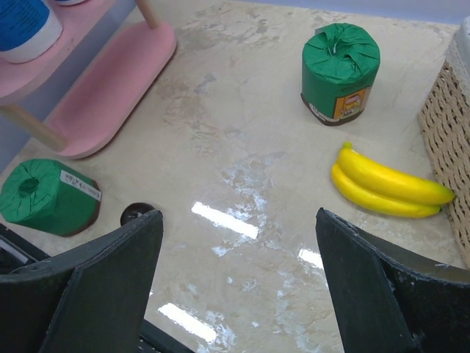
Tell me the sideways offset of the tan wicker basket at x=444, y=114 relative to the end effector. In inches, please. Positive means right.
+10.9
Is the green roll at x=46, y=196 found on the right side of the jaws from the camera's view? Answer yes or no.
no
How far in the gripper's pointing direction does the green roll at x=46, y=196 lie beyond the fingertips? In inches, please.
7.1
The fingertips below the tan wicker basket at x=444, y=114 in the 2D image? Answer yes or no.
yes
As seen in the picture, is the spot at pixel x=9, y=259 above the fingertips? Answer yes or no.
no
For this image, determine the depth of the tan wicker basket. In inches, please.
15.2
